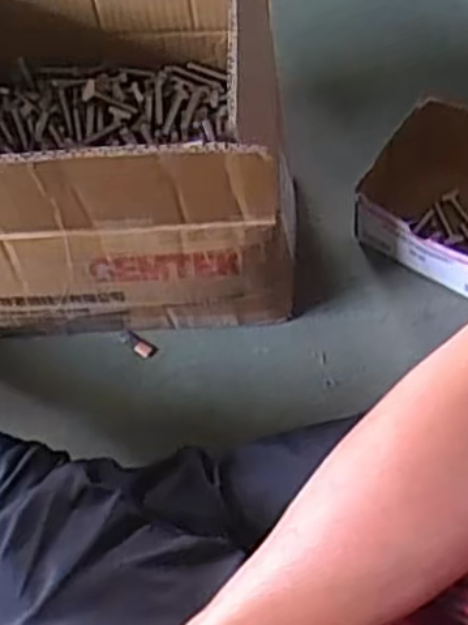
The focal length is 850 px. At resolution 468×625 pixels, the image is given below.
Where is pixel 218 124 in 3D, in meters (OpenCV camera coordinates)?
(-0.015, -0.177, 0.798)

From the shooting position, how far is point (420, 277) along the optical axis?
808 mm

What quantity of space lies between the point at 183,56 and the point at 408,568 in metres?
0.593

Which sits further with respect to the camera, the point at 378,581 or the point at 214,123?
the point at 214,123

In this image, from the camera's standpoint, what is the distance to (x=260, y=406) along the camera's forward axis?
0.772 m

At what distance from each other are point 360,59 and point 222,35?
0.278 m

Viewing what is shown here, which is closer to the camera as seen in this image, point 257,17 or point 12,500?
point 12,500

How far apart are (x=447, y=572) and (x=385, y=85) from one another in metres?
0.738

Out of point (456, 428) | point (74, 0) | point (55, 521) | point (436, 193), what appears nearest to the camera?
point (456, 428)

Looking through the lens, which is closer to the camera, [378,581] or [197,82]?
[378,581]

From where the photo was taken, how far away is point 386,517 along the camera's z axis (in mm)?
347

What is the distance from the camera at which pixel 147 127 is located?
2.585ft

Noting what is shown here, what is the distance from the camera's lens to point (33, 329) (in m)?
0.803

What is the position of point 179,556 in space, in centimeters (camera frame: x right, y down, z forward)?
(-3.0, 13.5, 47.0)

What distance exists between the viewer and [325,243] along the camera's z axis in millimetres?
865

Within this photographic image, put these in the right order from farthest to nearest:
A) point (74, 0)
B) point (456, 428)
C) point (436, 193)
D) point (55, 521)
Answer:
point (436, 193) → point (74, 0) → point (55, 521) → point (456, 428)

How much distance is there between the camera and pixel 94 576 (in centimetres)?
43.8

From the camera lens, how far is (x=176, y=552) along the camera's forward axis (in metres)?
0.471

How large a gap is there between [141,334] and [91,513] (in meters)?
0.352

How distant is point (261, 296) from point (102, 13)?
0.950ft

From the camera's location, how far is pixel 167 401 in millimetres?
788

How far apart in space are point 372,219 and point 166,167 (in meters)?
0.269

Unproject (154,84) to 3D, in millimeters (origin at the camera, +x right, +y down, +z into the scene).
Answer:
(-75, -217, 808)
